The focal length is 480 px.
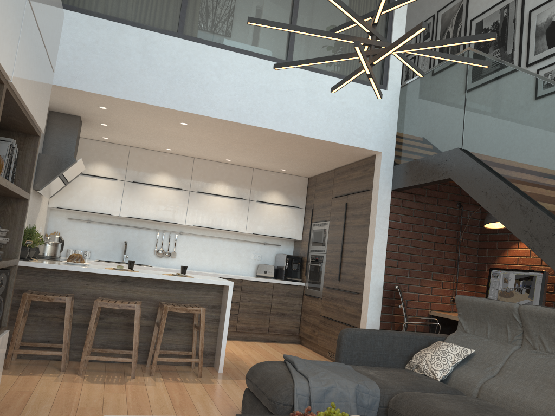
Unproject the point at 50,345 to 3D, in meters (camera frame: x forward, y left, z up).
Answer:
(4.20, 1.98, -1.20)

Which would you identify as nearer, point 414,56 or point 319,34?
point 319,34

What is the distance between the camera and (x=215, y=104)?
4.67 meters

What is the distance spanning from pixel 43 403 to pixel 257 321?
361 centimetres

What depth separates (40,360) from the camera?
4205 millimetres

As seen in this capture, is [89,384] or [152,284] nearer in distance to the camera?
[89,384]

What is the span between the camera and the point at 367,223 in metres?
5.31

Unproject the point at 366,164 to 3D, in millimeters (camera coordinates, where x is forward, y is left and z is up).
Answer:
(5529, -1026, 496)

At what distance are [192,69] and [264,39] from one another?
85 cm

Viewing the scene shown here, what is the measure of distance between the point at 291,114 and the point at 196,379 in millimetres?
2697

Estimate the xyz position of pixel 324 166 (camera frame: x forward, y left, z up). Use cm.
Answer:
(630, -61, 54)

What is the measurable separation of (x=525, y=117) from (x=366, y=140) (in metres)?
1.79

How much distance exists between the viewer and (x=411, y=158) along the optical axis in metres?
5.05

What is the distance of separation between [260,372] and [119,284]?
2012 mm

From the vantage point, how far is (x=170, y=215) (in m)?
6.51

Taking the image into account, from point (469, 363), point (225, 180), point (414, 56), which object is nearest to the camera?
point (469, 363)

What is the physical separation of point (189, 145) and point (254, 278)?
198 centimetres

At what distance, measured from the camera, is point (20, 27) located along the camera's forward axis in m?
2.03

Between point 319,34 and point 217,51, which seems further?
point 217,51

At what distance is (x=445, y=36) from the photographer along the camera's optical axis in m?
6.72

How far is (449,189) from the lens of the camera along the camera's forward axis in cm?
549

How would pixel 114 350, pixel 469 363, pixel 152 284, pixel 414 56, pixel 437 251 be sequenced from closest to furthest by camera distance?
pixel 469 363, pixel 114 350, pixel 152 284, pixel 437 251, pixel 414 56

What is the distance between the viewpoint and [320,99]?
16.6 feet
